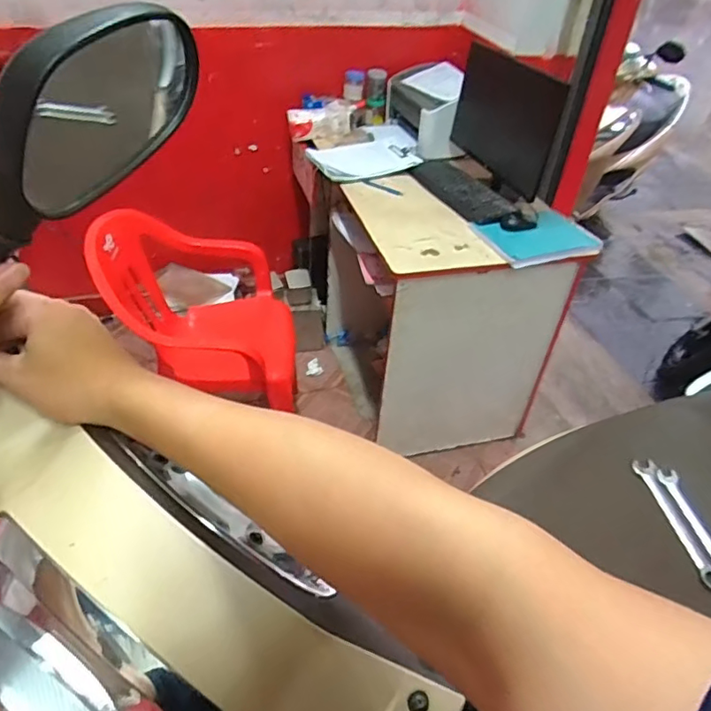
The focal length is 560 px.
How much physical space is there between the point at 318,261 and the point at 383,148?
471 millimetres

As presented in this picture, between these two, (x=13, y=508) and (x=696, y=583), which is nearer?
(x=13, y=508)

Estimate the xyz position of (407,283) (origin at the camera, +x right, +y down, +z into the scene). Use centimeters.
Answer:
(13.3, -18.6, 144.2)

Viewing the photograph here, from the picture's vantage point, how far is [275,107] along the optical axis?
6.933 ft

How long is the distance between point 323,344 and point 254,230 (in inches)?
22.53

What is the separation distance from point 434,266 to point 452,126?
0.730m

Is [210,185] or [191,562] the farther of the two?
[210,185]

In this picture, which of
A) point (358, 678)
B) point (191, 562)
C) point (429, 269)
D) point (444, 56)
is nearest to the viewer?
point (191, 562)

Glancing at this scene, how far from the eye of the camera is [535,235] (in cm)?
152.7

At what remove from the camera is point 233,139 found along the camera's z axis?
2.178m

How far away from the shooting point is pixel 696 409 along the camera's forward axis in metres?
0.800

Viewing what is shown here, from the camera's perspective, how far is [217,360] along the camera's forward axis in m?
1.536

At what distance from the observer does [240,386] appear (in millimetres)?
1522

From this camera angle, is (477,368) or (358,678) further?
(477,368)

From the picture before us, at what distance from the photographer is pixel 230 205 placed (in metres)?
2.309

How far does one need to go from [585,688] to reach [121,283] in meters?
1.453

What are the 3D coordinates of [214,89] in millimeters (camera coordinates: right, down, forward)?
(-525, -989, 2083)

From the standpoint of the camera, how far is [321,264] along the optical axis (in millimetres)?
2132

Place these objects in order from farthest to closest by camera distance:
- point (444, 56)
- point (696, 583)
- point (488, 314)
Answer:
point (444, 56) > point (488, 314) > point (696, 583)

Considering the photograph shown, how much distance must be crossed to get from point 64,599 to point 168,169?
7.010 ft

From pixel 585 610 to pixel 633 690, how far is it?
0.084ft

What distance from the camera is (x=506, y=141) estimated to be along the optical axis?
166.4cm

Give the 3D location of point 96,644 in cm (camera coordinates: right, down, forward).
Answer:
(-15.6, 17.4, 33.8)
